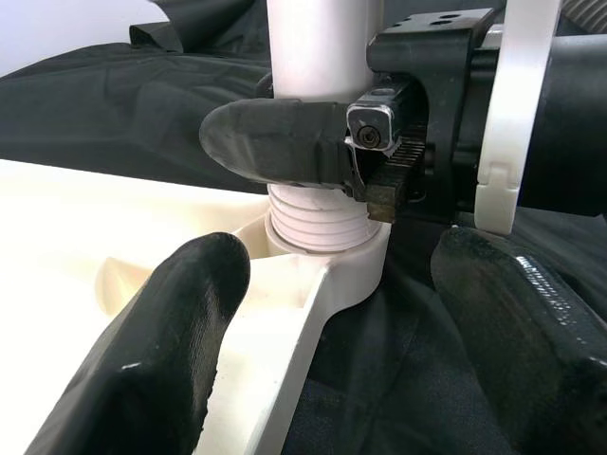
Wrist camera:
In camera coordinates, the corner socket seen at (328, 270) has a depth of 0.16 meters.
The distance from the camera to the spot at (125, 320) is 0.06 meters.
Measured from the camera, the spot at (421, 321) sits behind the spot at (383, 35) by 0.07 meters.
From the viewpoint of this photo, the spot at (487, 308) is 0.07 meters away.
The depth of the spot at (379, 438) exceeds that of the spot at (210, 363) by 0.06 meters.
The spot at (458, 13) lies at roughly 0.12 meters from the camera.
The actual distance between the spot at (210, 363) and the spot at (458, 13) is close to 0.12 meters.
